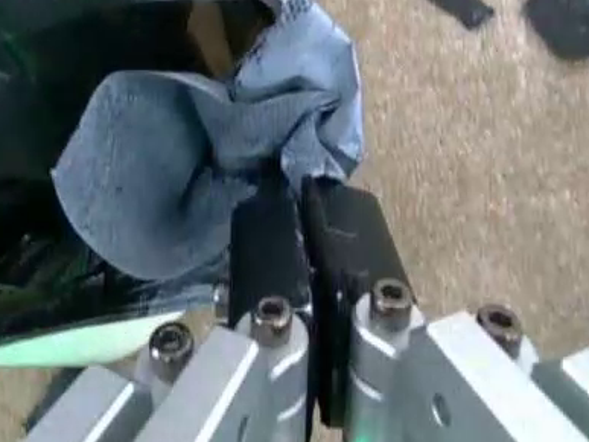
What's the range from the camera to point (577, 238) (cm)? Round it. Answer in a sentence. From the lens, point (577, 238) is about 34 centimetres away.
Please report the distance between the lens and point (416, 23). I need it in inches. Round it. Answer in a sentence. Point (416, 23) lies at roughly 15 inches from the camera.
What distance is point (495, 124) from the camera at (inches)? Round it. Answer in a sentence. In camera coordinates, point (495, 124) has a depth of 14 inches.
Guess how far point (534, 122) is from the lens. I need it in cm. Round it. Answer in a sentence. The distance from the camera to point (534, 122) is 36 centimetres.
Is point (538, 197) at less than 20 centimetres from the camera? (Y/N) N
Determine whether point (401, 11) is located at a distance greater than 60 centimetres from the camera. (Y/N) N
